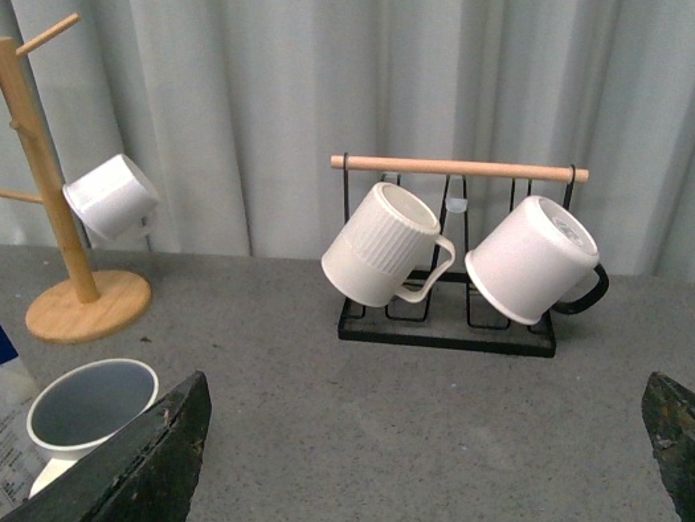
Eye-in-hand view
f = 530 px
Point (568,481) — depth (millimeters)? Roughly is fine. Approximately 398 millimeters.
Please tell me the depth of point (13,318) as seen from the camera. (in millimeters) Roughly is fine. Approximately 610 millimeters.
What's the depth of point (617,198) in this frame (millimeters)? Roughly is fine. It's roughly 639 millimeters from the lens.
